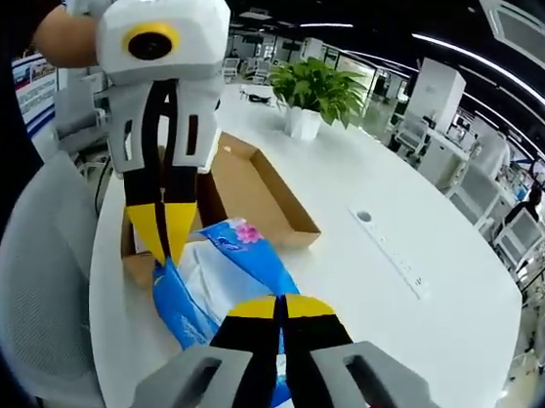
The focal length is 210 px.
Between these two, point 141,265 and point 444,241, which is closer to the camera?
point 141,265

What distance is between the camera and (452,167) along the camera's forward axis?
2.146 metres

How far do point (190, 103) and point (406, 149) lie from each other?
3.469 metres

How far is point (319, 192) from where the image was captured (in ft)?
1.702

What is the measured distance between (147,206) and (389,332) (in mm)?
374

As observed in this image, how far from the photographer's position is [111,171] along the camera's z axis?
1.601 meters

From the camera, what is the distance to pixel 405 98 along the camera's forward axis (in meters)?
4.203

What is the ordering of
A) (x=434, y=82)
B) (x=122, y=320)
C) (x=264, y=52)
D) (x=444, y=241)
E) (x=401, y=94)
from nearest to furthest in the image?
(x=122, y=320)
(x=444, y=241)
(x=434, y=82)
(x=401, y=94)
(x=264, y=52)

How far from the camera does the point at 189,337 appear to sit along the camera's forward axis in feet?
0.352

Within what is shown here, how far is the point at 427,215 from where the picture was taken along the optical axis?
54.0cm

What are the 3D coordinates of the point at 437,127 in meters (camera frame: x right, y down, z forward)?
(3.994, -1.895, 3.578)

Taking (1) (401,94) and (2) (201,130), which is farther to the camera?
(1) (401,94)

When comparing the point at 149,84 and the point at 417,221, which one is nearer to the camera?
the point at 149,84

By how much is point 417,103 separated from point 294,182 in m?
5.545

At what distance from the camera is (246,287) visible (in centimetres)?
12.8

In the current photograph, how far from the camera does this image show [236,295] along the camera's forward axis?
12.6 centimetres

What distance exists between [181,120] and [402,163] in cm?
100.8

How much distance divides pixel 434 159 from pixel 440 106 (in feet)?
8.788

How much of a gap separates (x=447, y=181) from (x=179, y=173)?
3566 mm

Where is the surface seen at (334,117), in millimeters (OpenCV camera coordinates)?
(220, -312, 671)

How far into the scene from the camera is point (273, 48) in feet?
17.695

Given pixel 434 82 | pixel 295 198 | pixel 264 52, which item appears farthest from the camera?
pixel 264 52

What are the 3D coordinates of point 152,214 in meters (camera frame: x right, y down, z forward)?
(-0.075, 0.006, 0.114)
